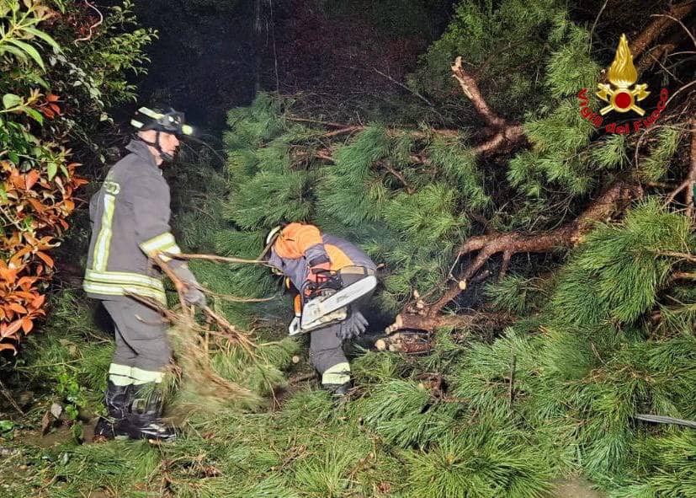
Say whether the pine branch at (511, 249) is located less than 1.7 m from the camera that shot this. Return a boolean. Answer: false
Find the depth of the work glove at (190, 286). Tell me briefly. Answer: 3.37 m, roughly.
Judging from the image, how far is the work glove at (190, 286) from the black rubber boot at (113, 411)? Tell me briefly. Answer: The distance is about 0.85 m.
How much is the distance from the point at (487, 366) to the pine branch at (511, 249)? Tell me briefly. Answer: ~0.89 m
